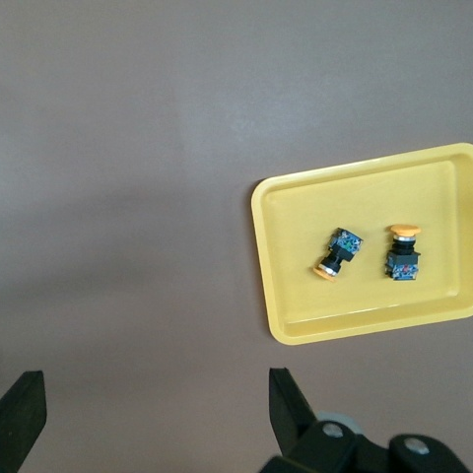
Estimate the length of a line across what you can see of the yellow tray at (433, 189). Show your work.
Real span ~ 26.1 cm
Opposite edges: (364, 162), (391, 328)
Span in pixels = sqrt((391 - 364)**2 + (328 - 162)**2) = 168 px
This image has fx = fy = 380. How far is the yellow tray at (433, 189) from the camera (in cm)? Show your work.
Depth = focal length * real span / span in pixels = 380 * 26.1 / 168 = 59.0 cm
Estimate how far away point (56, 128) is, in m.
0.563
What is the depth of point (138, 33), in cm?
53.5
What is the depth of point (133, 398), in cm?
65.1
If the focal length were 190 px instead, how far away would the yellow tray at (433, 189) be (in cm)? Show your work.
Depth = focal length * real span / span in pixels = 190 * 26.1 / 168 = 29.5 cm
